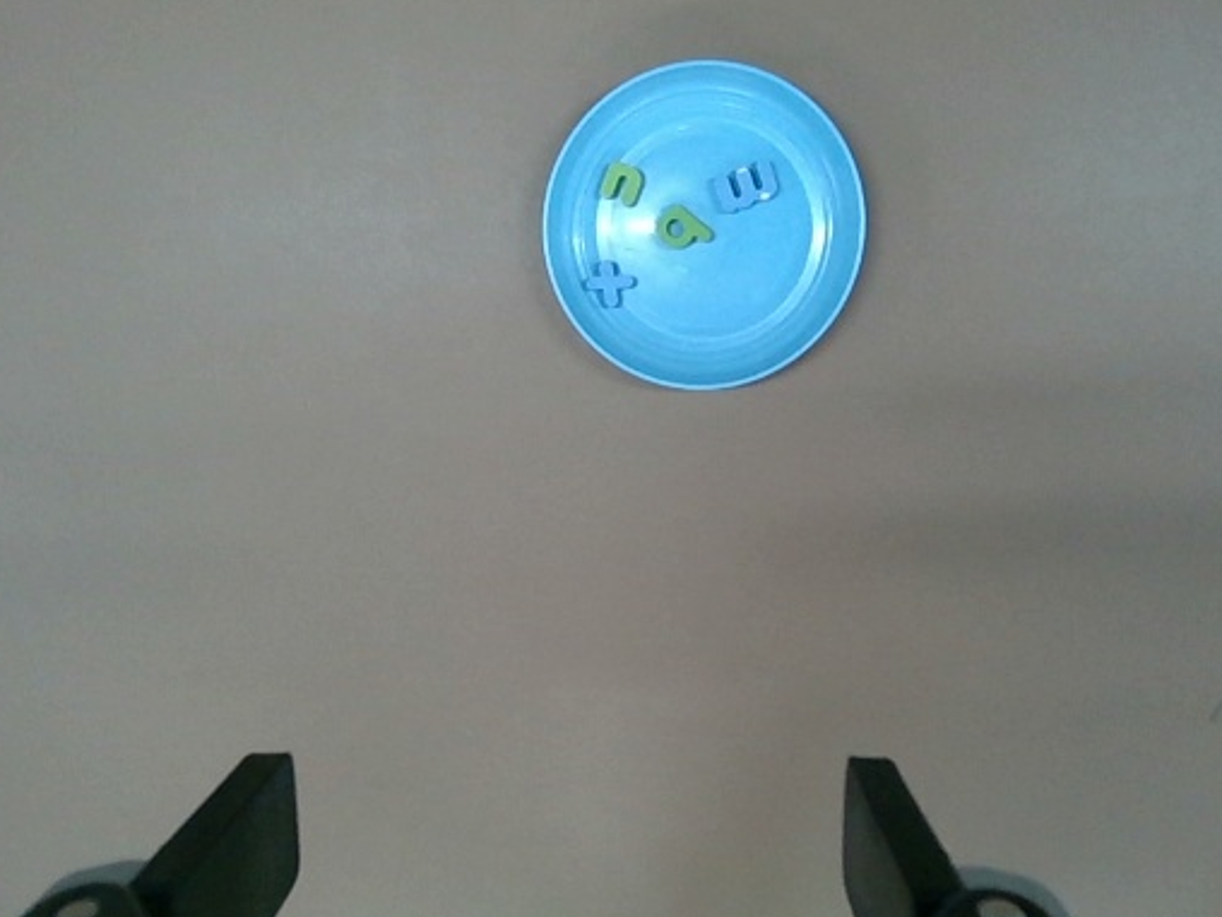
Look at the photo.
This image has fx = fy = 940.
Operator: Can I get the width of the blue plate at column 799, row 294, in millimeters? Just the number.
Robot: 200
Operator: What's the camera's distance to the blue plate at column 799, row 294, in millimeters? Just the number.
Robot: 592
